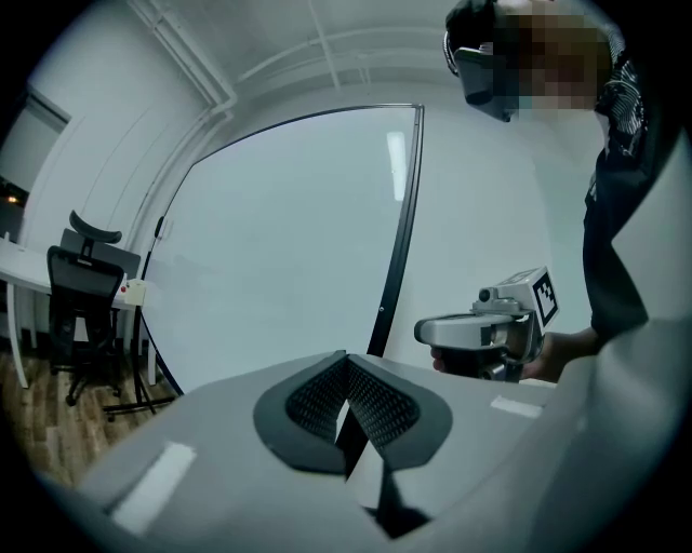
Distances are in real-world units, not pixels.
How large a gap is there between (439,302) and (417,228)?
326 millimetres

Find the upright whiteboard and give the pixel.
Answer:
[293, 239]

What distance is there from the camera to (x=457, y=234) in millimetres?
604

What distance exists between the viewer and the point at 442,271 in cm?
59.2

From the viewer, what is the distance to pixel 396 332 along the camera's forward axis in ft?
1.932

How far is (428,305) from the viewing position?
0.580 m

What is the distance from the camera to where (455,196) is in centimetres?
63.9

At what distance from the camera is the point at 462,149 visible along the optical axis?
0.678m

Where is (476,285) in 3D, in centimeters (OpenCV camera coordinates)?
(52.0, 4.0, 54.3)

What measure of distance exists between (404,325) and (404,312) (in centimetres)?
5.0

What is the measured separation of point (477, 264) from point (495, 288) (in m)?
0.516

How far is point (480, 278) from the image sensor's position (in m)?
0.544

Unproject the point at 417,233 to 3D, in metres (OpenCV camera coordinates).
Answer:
(0.310, -0.180, 0.649)

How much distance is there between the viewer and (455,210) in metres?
0.627

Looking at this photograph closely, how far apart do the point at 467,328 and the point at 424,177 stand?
833 millimetres
